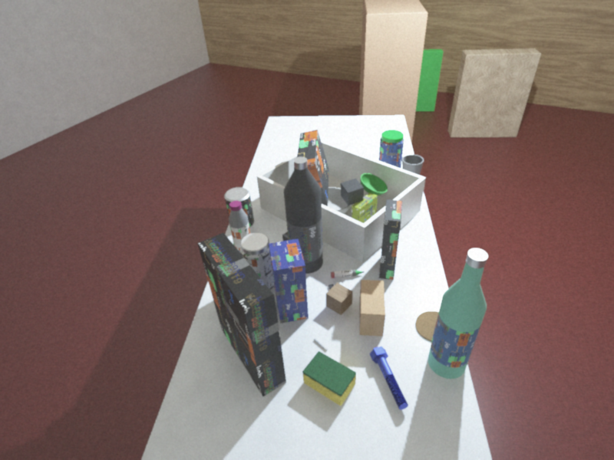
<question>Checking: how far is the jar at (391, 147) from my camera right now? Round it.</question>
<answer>1.33 m</answer>
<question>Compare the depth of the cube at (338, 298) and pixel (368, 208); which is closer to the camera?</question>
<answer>the cube at (338, 298)</answer>
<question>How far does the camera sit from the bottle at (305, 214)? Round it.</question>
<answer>0.95 m</answer>
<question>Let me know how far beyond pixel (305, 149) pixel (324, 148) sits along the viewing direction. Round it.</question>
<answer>0.22 m</answer>
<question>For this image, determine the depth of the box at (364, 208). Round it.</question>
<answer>1.18 m</answer>
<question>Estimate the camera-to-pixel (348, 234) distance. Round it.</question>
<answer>1.08 m</answer>
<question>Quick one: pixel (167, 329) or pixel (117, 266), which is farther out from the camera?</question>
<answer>pixel (117, 266)</answer>
